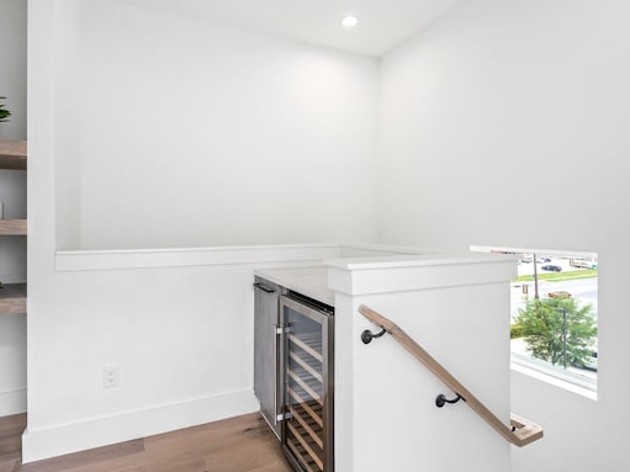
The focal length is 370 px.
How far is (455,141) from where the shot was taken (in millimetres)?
2911

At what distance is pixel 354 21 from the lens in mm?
3001

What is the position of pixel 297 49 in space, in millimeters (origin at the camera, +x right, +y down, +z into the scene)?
(-160, -1648, 3283)

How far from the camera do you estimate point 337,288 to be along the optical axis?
4.62 ft

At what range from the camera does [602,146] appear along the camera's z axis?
2056 mm

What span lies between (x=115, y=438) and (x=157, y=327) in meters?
0.62

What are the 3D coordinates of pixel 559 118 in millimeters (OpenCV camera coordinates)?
(1406, -680, 2246)

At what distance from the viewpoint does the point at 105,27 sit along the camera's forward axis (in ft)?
8.41

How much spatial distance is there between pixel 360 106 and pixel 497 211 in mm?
1678

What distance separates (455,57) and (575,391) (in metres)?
2.37

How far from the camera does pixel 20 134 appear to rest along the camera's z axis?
2.29 meters

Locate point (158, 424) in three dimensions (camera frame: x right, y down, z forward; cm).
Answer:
(-91, 109, 212)

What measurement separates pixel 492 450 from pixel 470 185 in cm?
175

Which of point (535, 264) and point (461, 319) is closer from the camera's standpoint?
point (461, 319)

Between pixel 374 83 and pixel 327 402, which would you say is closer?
pixel 327 402

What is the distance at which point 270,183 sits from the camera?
3184 millimetres

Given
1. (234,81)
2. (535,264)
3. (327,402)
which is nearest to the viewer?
(327,402)

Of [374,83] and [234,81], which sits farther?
[374,83]

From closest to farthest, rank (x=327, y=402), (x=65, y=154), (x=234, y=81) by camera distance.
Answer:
(x=327, y=402), (x=65, y=154), (x=234, y=81)

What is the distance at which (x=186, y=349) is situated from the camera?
2.23m

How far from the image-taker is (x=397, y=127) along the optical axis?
349 cm

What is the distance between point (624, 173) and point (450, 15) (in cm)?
175

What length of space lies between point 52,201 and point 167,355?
1062 millimetres
